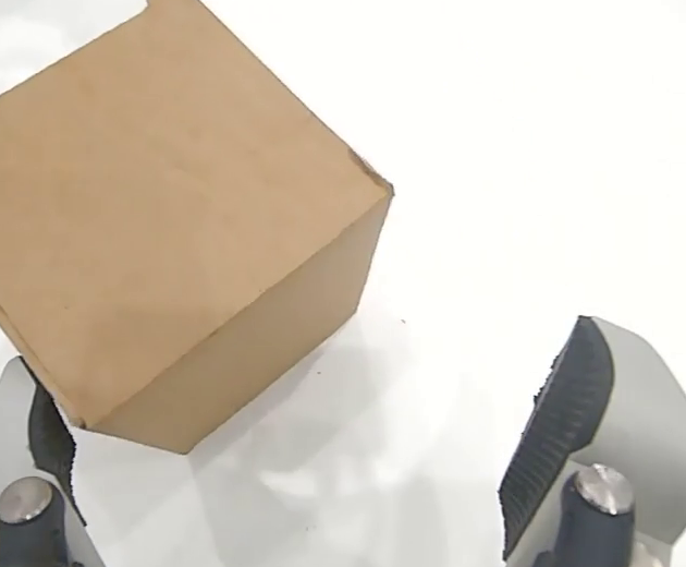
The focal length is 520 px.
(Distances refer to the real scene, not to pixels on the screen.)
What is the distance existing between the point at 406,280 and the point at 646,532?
5.52 inches

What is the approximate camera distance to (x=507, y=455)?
189 millimetres

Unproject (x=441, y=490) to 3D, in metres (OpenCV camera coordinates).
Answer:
(0.034, 0.074, 0.183)

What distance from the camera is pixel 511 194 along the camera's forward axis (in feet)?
0.749

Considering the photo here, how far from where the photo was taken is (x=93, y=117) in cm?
11.6

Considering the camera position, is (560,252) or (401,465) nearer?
(401,465)

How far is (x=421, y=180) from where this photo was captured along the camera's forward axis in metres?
0.228

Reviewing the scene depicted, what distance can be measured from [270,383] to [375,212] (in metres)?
0.094

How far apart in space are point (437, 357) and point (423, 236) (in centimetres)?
5.1

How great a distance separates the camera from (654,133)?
0.245m

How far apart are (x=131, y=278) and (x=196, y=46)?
0.193ft

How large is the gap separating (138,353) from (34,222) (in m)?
0.037

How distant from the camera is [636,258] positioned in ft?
0.725

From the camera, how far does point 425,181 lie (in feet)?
0.746

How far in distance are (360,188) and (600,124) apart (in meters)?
0.181

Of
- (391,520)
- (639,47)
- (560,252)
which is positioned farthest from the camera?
(639,47)

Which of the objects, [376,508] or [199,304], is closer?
[199,304]

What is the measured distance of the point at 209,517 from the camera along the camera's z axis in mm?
174

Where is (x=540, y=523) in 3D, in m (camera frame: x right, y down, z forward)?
(0.029, 0.037, 0.078)

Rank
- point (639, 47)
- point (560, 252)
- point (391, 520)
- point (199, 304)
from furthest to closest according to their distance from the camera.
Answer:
point (639, 47) > point (560, 252) > point (391, 520) > point (199, 304)

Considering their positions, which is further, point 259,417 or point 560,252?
point 560,252

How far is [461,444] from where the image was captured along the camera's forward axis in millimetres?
190

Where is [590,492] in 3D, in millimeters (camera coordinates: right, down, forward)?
(34, 29, 72)
